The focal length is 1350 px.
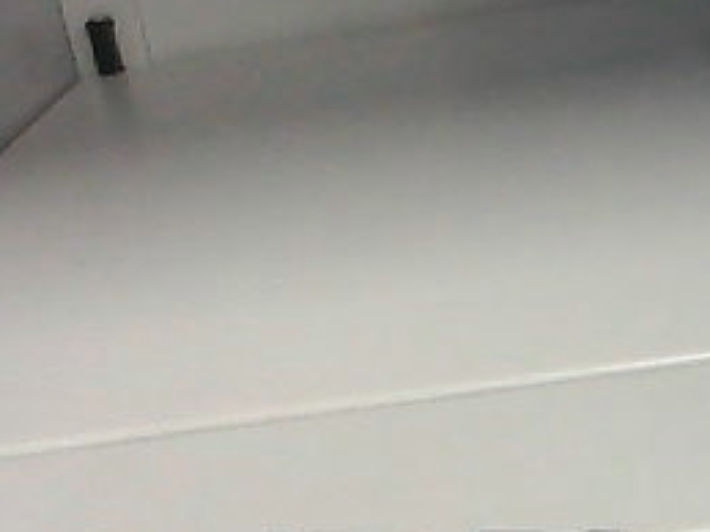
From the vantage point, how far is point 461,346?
26.6 cm

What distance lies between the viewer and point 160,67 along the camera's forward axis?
0.583m

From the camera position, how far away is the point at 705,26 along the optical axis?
1.609 ft

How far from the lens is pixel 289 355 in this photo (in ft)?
0.909

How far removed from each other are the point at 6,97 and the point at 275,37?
0.129 metres

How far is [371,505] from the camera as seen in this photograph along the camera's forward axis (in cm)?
21.5

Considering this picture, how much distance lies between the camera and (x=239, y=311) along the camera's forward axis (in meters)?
0.306

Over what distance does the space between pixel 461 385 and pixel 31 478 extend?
7.9 cm

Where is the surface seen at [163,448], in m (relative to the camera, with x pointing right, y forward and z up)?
(-0.034, 0.247, -0.033)

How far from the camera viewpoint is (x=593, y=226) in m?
0.314

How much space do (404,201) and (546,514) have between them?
0.166 meters

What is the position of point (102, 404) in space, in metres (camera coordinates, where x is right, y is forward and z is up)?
(-0.049, 0.271, -0.027)

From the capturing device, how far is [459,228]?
33.2 centimetres

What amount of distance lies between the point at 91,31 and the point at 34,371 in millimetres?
316

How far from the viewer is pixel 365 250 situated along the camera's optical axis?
329 millimetres

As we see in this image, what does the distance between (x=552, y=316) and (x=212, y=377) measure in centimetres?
6.9

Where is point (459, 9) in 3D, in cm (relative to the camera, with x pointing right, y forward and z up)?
(4.5, 58.1, 11.0)

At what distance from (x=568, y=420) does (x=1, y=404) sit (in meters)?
0.119
